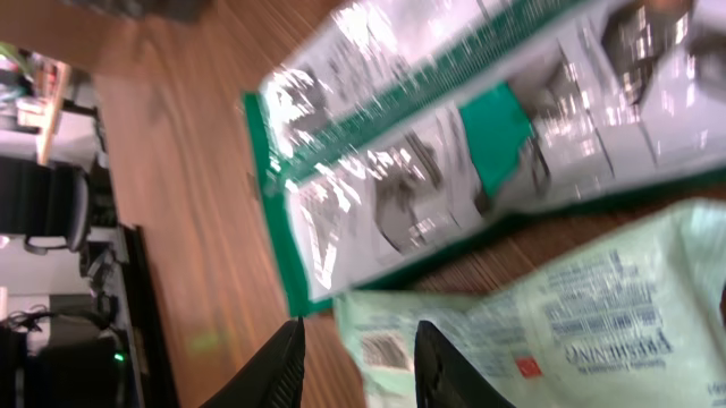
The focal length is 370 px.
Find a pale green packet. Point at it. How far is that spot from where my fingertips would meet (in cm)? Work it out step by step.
Where the fingertips would meet: at (358, 337), depth ≈ 9.5 cm
Pale green packet: at (598, 336), depth ≈ 9.5 cm
Forward = object depth − fingertip depth = 9.5 − 9.5 = 0.0 cm
Right of the fingertips ≈ 6.3 cm
Down from the fingertips ≈ 0.0 cm
Total distance = √(forward² + right² + down²) = √(0.0² + 6.3² + 0.0²) = 6.3 cm
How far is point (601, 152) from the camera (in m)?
0.101
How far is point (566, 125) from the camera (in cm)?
10.7
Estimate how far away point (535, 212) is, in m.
0.114
